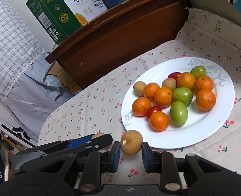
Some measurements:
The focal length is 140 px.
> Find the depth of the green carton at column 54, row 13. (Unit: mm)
Approximately 341 mm.
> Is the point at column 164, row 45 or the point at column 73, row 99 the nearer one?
The point at column 164, row 45.
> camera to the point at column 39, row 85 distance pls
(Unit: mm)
Approximately 618 mm.
